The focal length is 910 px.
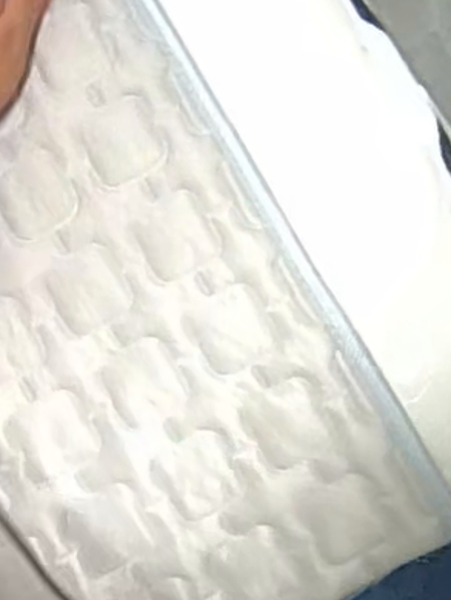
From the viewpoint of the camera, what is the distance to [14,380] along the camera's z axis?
564 mm

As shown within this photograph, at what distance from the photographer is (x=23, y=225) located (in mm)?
570

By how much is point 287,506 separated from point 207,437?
65 millimetres

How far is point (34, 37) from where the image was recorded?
58.1 centimetres

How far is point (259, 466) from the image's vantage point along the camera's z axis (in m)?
0.546

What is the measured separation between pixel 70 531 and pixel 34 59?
0.963 feet

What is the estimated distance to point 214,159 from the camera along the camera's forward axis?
56.0 cm

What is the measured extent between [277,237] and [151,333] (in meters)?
0.096

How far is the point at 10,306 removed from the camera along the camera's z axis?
22.33 inches

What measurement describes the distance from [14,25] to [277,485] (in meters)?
0.313

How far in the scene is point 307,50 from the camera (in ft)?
1.875

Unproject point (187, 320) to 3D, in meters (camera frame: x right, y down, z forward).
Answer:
(-0.023, 0.014, 0.556)

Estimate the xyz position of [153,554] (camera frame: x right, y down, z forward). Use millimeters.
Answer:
(-45, 158, 550)

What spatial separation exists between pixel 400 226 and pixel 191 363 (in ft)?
0.497

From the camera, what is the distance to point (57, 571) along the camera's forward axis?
55.4cm

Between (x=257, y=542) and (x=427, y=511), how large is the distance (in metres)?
0.104

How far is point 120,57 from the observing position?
22.66 inches

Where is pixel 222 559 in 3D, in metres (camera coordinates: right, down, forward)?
(-0.002, 0.160, 0.547)
